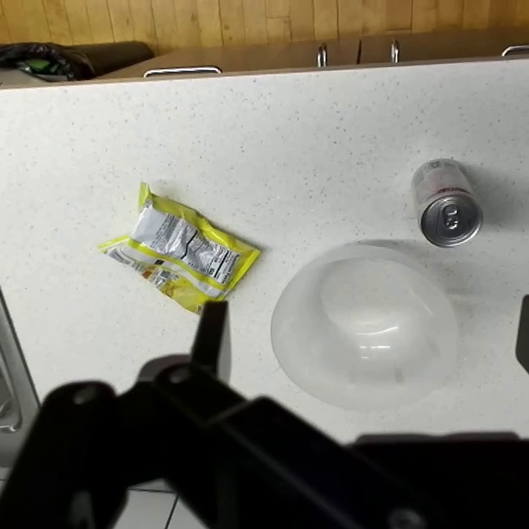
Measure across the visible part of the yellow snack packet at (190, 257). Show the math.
True span ≈ 13.2 cm
Edges: (137, 222), (233, 286)
Span in pixels = √((233 − 137)² + (286 − 222)²) = 115 px
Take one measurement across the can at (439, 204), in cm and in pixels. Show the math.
True span ≈ 5.2 cm
Edges: (418, 214), (472, 190)
Span in pixels = √((472 − 418)² + (214 − 190)²) = 59 px
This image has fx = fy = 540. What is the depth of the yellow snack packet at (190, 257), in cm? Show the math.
Distance from the camera = focal length × true span / span in pixels = 540 × 13.2 / 115 = 62.0 cm
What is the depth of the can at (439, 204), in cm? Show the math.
Distance from the camera = focal length × true span / span in pixels = 540 × 5.2 / 59 = 47.6 cm
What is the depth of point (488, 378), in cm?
67.3
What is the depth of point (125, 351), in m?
0.744
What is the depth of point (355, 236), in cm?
61.5
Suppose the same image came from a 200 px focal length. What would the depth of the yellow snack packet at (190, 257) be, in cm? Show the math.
Distance from the camera = focal length × true span / span in pixels = 200 × 13.2 / 115 = 23.0 cm
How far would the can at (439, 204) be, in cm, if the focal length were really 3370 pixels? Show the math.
Distance from the camera = focal length × true span / span in pixels = 3370 × 5.2 / 59 = 297.0 cm
